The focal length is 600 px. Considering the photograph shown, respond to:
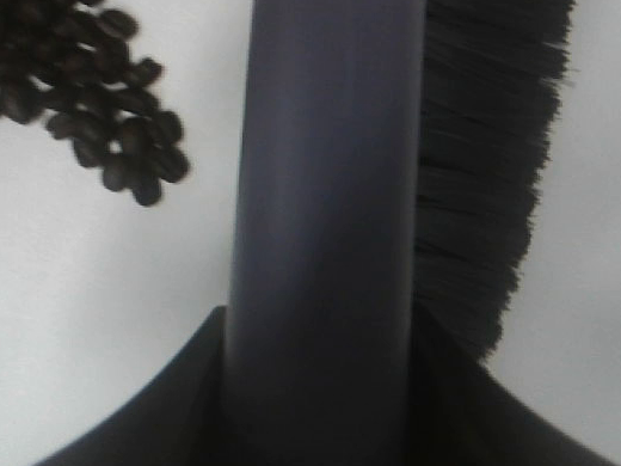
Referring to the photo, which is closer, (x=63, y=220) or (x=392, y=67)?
(x=392, y=67)

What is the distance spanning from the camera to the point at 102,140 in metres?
0.138

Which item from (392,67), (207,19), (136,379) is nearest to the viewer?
(392,67)

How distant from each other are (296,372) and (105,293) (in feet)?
0.276

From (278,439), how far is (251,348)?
1.3cm

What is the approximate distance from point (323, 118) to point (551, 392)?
119 mm

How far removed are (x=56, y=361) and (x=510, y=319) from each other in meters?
0.117

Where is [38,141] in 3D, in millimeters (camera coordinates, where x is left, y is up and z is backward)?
(63, 21, -140)

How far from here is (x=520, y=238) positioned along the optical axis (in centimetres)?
15.0

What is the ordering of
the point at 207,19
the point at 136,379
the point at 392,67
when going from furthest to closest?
the point at 136,379
the point at 207,19
the point at 392,67

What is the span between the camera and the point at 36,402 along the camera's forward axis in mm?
157

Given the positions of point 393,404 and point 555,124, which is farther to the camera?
point 555,124

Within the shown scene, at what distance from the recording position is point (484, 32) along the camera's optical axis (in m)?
0.131

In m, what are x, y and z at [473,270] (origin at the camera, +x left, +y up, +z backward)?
(-0.039, -0.009, -0.144)

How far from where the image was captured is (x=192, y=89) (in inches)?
5.47

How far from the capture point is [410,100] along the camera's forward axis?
89mm

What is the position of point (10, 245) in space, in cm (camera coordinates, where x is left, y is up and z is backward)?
(7.2, -0.3, -14.6)

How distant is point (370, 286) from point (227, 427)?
0.105 ft

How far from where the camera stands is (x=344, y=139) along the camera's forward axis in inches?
3.30

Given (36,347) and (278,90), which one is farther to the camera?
(36,347)

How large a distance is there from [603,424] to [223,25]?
0.480 feet

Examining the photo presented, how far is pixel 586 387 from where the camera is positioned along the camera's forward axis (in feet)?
0.546

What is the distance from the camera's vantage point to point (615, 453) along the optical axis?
17.2cm
